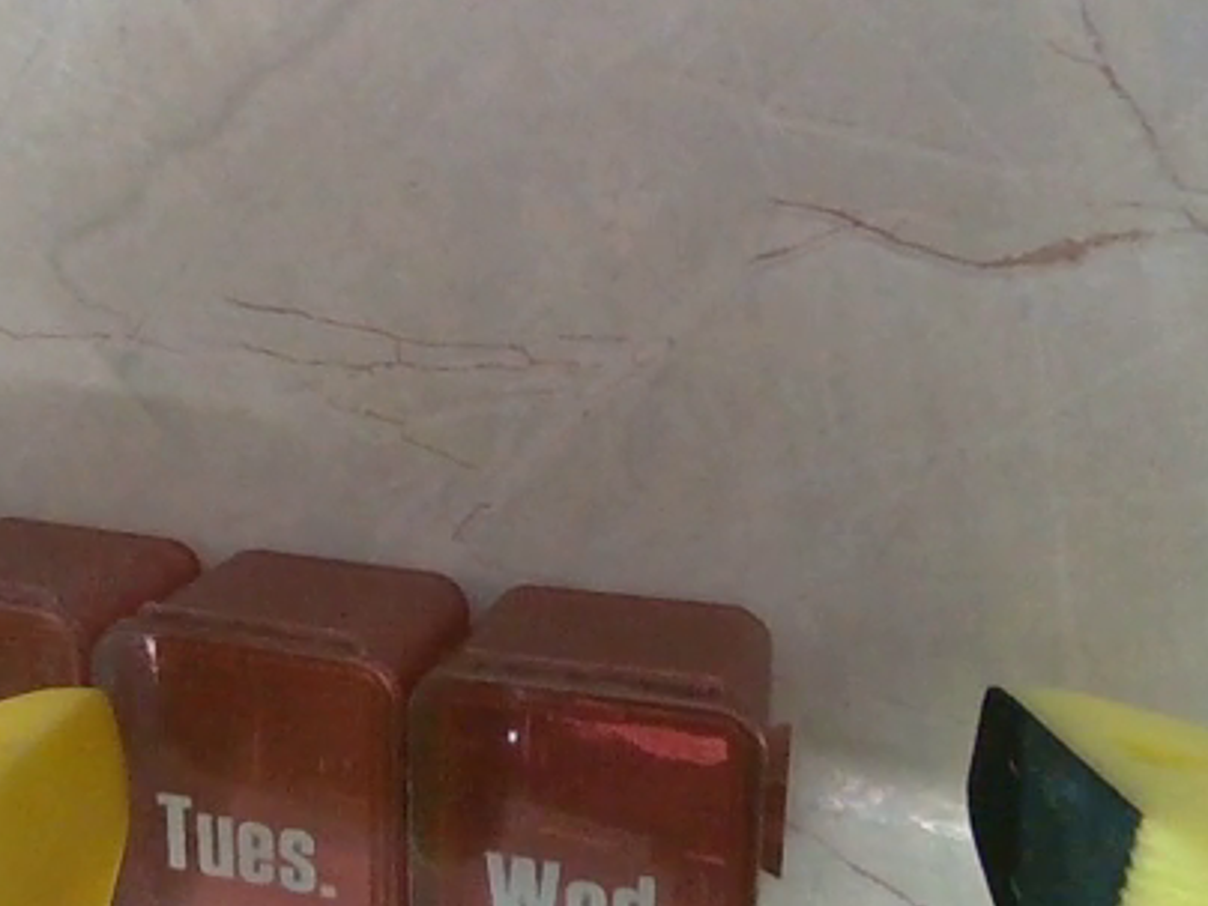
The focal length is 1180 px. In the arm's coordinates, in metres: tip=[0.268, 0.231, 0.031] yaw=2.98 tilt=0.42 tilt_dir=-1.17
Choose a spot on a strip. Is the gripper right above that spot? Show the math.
Strip: pixel (291, 781)
Going straight down, the gripper lands at: (549, 749)
Gap right in the image ~ -0.021 m
Gap up in the image ~ -0.003 m
Image right, in the arm's axes = (cos(yaw), sin(yaw)) = (cos(2.98), sin(2.98)) = (-0.987, 0.161)
Image up, in the arm's axes = (-sin(yaw), cos(yaw)) = (-0.161, -0.987)
Move = gap right * image right + gap up * image up = -0.021 * (-0.987, 0.161) + (-0.003) * (-0.161, -0.987) = (0.021, 0.000) m
Target = tip + move = (0.268, 0.231) + (0.021, 0.000) = (0.289, 0.231) m
Length of the move = sqrt(0.021**2 + 0.000**2) = 0.021 m
Lined up (within 0.02 m)? 0.021 >= 0.02, so no
